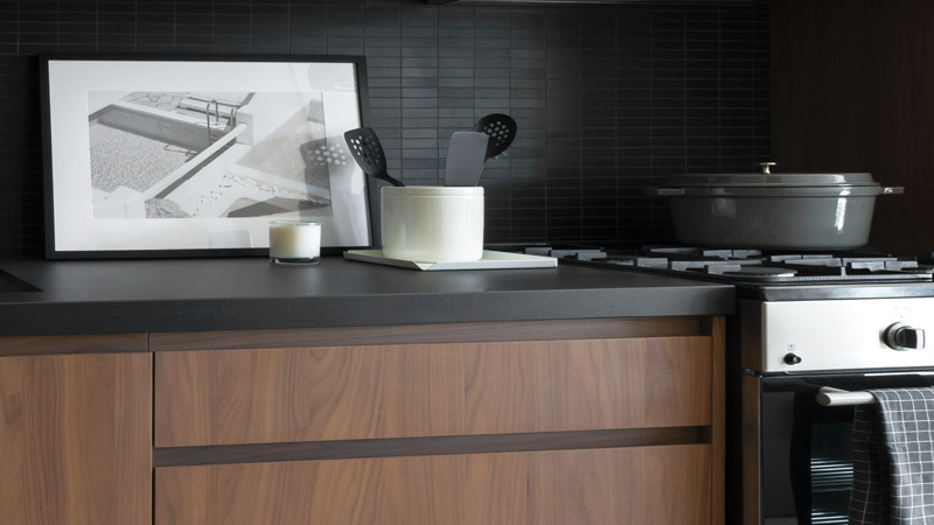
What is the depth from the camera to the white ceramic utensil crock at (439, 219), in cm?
271.3
